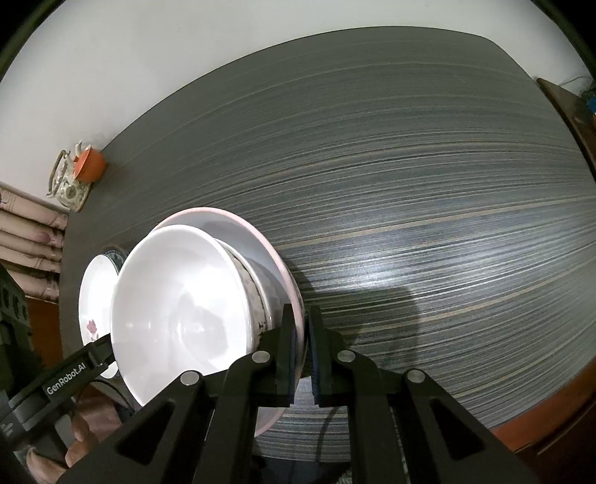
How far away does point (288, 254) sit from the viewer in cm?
18.6

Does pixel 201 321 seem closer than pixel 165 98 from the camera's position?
Yes

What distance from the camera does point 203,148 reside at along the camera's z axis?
9.57 inches

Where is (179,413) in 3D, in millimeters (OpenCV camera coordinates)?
(-34, 46, 47)

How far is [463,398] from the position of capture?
12.1cm

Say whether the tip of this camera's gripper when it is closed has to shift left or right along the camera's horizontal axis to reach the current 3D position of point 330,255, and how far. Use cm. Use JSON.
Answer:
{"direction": "right", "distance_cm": 2.4}

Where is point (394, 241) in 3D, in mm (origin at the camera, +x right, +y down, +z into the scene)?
(73, -8, 164)

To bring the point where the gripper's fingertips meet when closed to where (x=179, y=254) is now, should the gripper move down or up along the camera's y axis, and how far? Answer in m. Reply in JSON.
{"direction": "up", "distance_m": 0.035}

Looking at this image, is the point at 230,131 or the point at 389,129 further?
the point at 230,131

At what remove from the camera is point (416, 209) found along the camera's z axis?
6.44 inches

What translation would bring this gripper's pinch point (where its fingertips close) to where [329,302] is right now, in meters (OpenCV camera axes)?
(0.022, 0.002, 0.040)

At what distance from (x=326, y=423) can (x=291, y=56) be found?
0.441 m

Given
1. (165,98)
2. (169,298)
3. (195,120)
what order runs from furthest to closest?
1. (165,98)
2. (195,120)
3. (169,298)

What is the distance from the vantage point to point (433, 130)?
0.169 m

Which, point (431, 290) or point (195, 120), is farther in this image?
point (195, 120)

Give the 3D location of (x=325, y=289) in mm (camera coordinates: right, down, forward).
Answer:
(21, 28, 172)

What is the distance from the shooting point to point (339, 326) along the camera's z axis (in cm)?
16.4

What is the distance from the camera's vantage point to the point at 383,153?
17.9cm

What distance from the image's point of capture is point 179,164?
9.91 inches

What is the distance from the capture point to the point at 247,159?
21.8 cm

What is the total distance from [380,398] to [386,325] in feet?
0.362

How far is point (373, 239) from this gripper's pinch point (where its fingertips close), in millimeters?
83

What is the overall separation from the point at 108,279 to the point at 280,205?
23.7cm

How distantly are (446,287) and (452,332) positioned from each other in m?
0.036

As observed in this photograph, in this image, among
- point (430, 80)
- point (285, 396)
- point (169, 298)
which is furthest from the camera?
point (430, 80)

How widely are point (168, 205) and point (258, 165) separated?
0.124 m

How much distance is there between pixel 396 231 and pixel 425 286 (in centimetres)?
4.7
